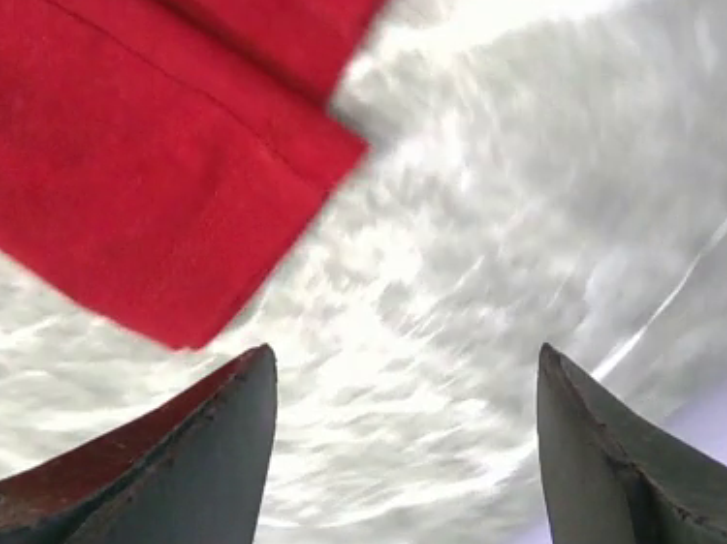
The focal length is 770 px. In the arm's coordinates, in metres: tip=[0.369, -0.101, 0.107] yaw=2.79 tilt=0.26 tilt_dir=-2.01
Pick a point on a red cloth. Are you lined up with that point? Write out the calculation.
Red cloth: at (80, 24)
Where the gripper would land: (408, 147)
Offset right in the image ≈ -0.087 m
Offset up in the image ≈ 0.039 m
Image right, in the arm's axes = (cos(yaw), sin(yaw)) = (cos(2.79), sin(2.79)) = (-0.939, 0.344)
Image up, in the arm's axes = (-sin(yaw), cos(yaw)) = (-0.344, -0.939)
Move = offset right × image right + offset up × image up = -0.087 × (-0.939, 0.344) + 0.039 × (-0.344, -0.939) = (0.068, -0.067) m
Goal = tip + move = (0.369, -0.101) + (0.068, -0.067) = (0.437, -0.168) m
Distance to move = √(0.068² + (-0.067)²) = 0.095 m
Lined up (within 0.02 m)? 0.095 ≥ 0.02, so no
